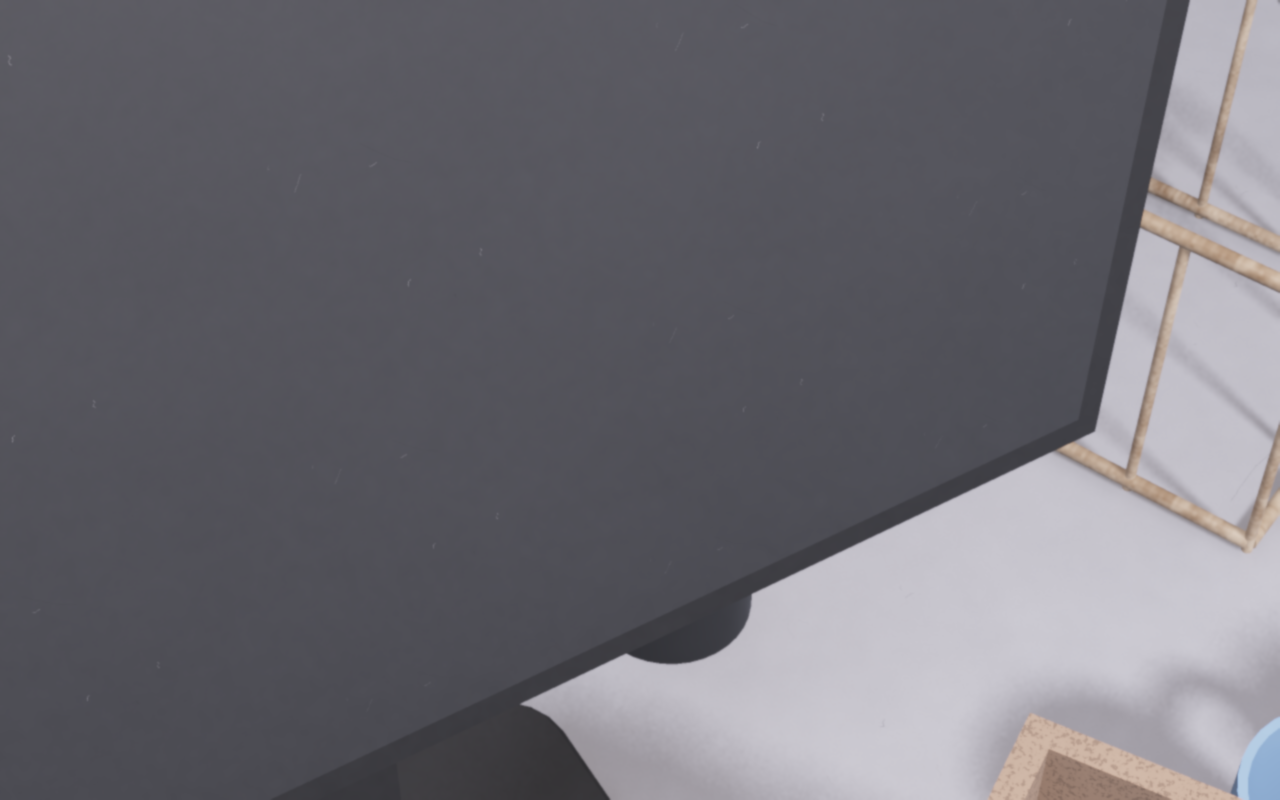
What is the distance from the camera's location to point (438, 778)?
78.9cm

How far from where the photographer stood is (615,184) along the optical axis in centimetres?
53.6

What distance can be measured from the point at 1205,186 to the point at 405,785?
434 mm

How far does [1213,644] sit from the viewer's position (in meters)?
0.844

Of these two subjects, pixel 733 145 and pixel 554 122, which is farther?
pixel 733 145

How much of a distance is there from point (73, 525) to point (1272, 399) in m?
0.559

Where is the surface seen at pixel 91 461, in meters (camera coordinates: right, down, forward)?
(-0.119, 0.013, 0.505)

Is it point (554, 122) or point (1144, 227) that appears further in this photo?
point (1144, 227)

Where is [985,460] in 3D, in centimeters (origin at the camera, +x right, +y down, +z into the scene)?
(10.4, 1.8, 70.5)

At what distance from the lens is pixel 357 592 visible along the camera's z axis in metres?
0.585

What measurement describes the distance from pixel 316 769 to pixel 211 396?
152 millimetres

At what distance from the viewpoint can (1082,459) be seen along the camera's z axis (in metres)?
0.897

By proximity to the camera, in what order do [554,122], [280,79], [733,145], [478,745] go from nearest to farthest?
[280,79]
[554,122]
[733,145]
[478,745]

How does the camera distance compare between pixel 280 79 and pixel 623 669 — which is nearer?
pixel 280 79

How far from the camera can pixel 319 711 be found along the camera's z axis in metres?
0.609

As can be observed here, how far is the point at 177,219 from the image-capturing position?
18.61 inches

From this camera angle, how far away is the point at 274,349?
51.2cm

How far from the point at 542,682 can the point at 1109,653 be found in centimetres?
27.0

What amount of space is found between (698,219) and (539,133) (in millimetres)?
62

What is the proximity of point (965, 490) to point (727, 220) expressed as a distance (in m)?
0.180

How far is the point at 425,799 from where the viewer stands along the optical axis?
784mm

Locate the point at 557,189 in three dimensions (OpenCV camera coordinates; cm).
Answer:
(-1.9, -4.7, 52.6)

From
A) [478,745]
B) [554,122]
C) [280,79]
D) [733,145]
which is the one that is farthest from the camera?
[478,745]
